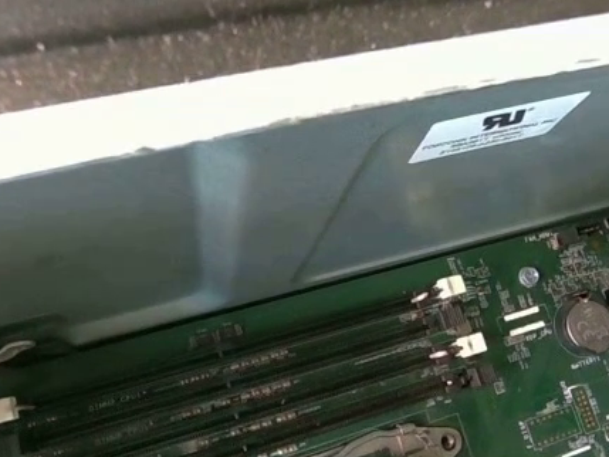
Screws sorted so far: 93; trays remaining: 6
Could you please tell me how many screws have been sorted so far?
93 screws
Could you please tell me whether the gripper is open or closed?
Can't tell; no gripper is clearly visible
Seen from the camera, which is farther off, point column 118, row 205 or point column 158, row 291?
Point column 158, row 291.
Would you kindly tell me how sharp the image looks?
Somewhat soft and blurry
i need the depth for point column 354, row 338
Approx. 19.2 cm.
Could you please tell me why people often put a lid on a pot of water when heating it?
A lid traps heat and steam, so the water boils sooner.
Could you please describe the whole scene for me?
The photo looks into an open computer case, with a green circuit board below a grey metal side wall. Long dark memory slots with pale clips run across the board, and a round coin cell sits near the right edge. A dark speckled surface is visible beyond the bright top edge of the case.
